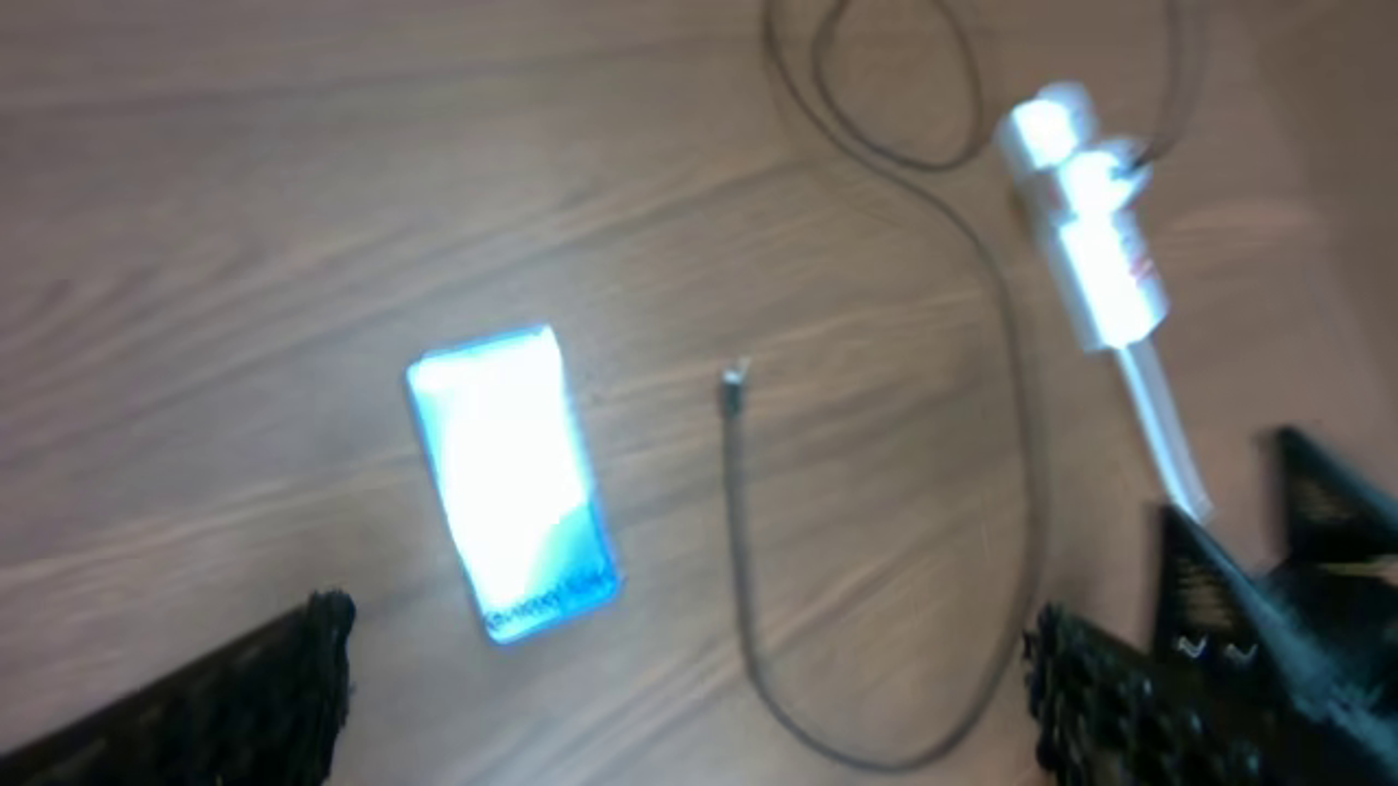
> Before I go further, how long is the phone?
Probably 160mm.
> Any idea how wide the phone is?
82mm, roughly.
